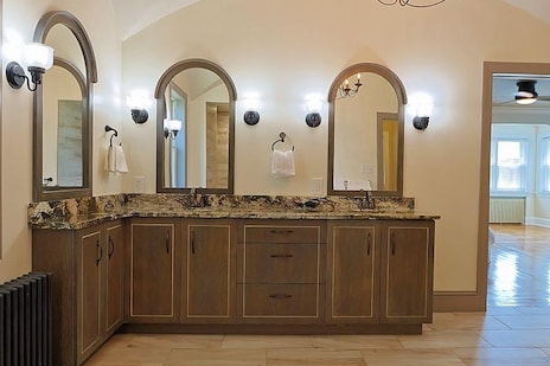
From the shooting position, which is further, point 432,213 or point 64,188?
point 432,213

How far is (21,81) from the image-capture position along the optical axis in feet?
8.07

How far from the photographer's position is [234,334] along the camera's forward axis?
11.2ft

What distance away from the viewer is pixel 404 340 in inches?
129

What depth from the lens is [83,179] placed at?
3252 mm

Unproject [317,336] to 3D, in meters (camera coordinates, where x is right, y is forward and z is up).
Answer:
(0.32, 3.38, -1.18)

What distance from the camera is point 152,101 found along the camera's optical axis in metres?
3.93

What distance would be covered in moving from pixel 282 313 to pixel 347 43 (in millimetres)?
2351

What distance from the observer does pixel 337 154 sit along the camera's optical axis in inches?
154

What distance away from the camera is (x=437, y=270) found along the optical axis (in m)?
3.96

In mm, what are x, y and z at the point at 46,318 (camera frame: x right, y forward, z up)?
(-1210, 2381, -718)

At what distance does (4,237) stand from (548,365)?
333 cm

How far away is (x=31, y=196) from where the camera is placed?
8.55ft

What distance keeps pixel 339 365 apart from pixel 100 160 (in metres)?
2.33

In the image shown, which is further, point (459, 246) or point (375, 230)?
point (459, 246)

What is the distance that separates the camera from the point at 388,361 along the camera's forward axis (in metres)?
2.89

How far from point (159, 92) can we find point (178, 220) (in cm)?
125

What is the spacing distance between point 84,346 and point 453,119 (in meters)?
3.37

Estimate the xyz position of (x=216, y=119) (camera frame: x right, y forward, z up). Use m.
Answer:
(-0.51, 3.91, 0.56)

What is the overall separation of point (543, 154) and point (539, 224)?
69.4 inches
